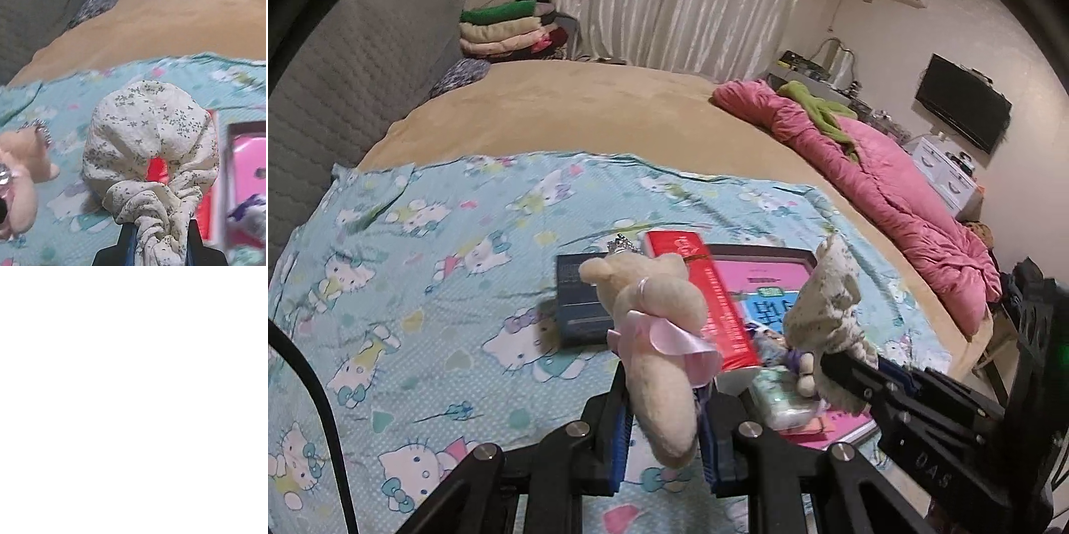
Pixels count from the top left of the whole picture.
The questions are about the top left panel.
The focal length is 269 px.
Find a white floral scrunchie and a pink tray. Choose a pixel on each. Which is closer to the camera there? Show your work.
White floral scrunchie: at (151, 143), depth ≈ 11.3 cm
Pink tray: at (259, 143), depth ≈ 35.7 cm
Depths: 11.3 < 35.7
Answer: white floral scrunchie
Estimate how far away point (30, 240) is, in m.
0.333
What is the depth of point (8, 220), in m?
0.140
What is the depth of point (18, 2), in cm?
92.4
